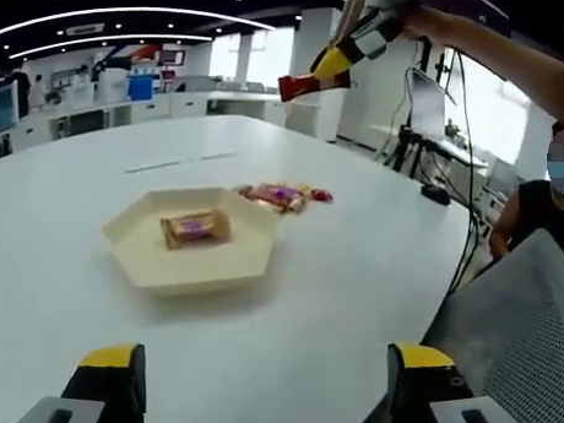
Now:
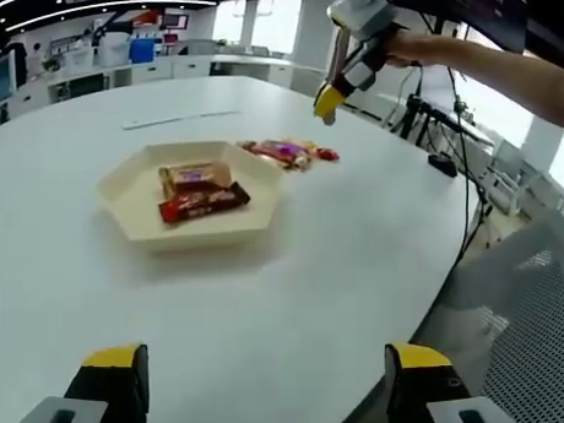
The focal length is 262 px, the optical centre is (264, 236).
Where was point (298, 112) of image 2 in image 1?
[293, 151]
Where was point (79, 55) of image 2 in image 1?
[79, 90]
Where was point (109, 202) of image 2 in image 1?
[113, 245]
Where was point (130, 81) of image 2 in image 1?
[130, 119]
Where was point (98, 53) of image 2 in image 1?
[98, 88]
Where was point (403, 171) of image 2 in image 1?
[397, 204]
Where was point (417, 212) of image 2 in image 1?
[410, 246]
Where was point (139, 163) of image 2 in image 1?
[141, 209]
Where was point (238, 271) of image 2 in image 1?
[238, 314]
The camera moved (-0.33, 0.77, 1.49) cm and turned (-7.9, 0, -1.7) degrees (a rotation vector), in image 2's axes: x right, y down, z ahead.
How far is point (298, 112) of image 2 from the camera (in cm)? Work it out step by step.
Same point in image 1: (293, 151)
Lens distortion: too large to triangulate
Depth by eye ≈ 65.9 cm
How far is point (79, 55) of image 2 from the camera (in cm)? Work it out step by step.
Same point in image 1: (79, 90)
Lens distortion: too large to triangulate
Depth by eye ≈ 134.1 cm
